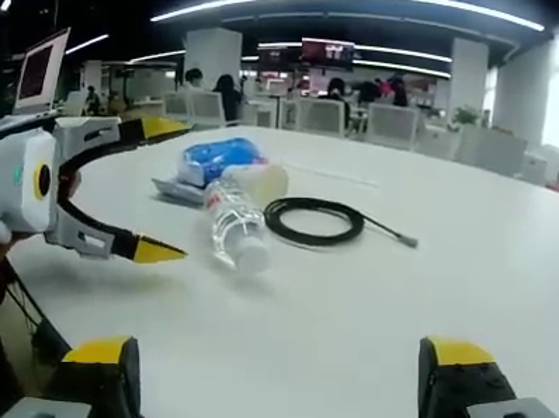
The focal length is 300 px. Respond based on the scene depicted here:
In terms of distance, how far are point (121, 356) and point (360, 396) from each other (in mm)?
153

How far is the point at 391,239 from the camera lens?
15.03 inches

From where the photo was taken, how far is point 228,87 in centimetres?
331.1

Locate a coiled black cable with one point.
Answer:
[313, 220]

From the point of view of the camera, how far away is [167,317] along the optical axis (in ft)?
0.72

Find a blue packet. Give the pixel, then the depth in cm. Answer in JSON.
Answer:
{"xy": [218, 159], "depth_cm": 47.7}

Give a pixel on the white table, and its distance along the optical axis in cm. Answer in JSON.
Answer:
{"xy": [471, 303], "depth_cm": 25.1}

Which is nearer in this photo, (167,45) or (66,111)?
(66,111)

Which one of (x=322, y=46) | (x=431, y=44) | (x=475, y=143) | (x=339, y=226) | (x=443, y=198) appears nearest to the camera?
(x=339, y=226)

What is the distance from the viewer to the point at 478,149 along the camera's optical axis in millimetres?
1875

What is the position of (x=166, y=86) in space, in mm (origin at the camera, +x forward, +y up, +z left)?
(4946, 2314, 2104)

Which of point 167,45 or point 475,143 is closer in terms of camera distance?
point 475,143

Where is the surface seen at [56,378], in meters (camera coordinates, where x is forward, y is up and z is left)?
(0.062, -0.054, 0.069)

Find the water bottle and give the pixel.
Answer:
[240,213]

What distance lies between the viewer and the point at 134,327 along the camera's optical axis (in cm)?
20.1

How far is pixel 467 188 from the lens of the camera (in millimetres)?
674

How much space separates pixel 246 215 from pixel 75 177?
0.576 ft

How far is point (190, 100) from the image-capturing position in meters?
3.28

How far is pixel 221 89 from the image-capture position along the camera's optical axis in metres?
3.27

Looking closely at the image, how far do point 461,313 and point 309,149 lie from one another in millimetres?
743

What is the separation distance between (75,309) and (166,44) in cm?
597.5
